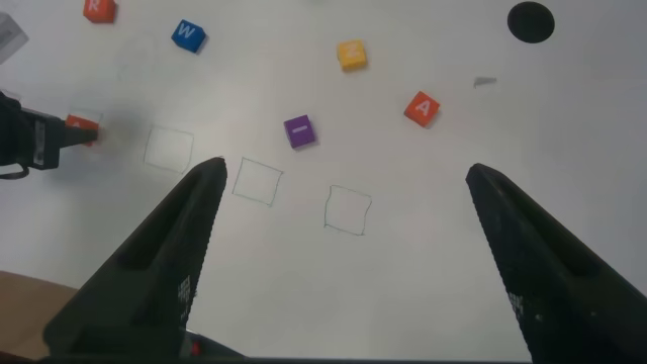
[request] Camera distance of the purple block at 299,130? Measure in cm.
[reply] approx. 38.3 cm
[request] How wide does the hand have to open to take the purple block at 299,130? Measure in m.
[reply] approx. 0.028 m
